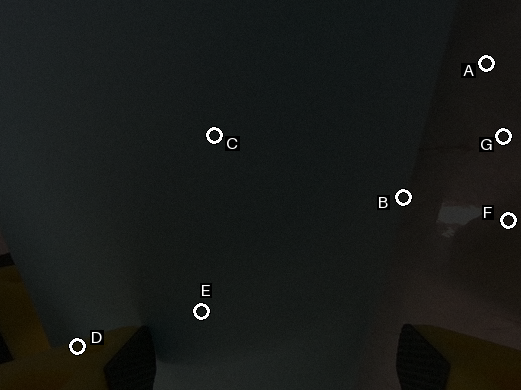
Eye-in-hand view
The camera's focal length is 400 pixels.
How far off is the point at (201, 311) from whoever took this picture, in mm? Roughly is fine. 100
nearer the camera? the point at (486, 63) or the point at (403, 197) point at (486, 63)
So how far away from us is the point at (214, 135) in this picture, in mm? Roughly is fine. 83
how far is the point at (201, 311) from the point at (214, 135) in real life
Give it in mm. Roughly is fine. 46
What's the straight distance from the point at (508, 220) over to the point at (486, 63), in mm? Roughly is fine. 34
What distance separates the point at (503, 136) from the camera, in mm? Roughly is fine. 77
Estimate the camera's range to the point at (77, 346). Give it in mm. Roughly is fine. 79
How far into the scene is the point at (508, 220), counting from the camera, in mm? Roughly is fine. 84
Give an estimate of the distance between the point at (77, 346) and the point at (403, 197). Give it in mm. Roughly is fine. 80
